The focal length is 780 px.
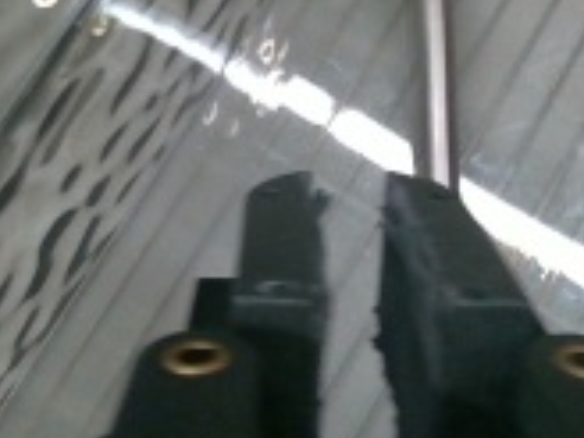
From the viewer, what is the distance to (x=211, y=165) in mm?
178

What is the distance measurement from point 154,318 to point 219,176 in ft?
0.12

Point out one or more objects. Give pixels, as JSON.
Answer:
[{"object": "ribbed bin wall", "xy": [51, 108]}]

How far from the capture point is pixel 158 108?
0.584ft

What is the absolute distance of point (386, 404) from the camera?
0.556 ft

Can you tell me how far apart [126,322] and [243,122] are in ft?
0.17

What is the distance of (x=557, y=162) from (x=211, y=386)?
0.13 metres

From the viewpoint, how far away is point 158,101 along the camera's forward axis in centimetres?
17.7

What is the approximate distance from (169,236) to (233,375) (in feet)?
0.36

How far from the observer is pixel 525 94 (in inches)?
7.08

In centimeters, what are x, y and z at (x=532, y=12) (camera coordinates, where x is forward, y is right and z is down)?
(18.3, 5.7, -4.9)

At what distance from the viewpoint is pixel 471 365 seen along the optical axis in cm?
7.2

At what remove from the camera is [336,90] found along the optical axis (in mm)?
180

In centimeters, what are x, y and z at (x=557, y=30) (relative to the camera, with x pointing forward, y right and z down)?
(18.2, 6.2, -4.5)

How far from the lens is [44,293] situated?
0.17m
